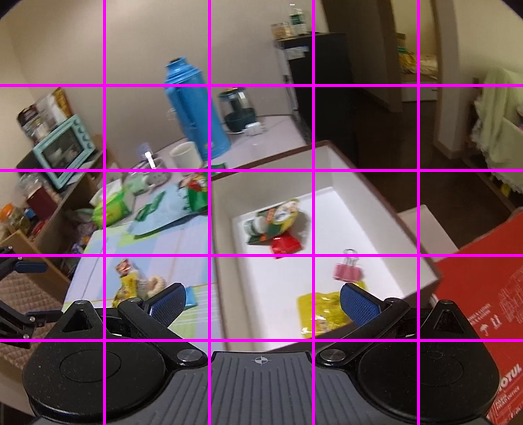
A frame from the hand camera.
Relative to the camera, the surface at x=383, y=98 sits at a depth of 91 inches.
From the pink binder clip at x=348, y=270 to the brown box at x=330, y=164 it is 9 inches.
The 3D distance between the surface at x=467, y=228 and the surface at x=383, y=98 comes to 77 inches.
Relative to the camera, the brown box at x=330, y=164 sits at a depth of 19 inches.
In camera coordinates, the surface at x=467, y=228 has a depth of 44 inches.
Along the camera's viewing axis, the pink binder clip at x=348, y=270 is 14 inches out.
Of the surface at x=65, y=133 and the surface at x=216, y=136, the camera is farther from the surface at x=65, y=133.
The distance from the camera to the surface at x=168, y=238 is 22 inches.
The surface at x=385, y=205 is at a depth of 12 inches.
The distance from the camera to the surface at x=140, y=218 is 24 inches.
